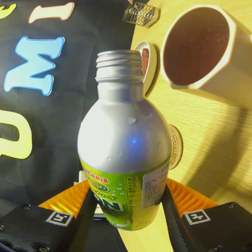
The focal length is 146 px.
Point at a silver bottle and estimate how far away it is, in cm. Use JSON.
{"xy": [125, 142], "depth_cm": 7.5}
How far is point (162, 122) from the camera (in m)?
0.087
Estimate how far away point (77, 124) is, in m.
0.639
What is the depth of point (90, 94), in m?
0.632
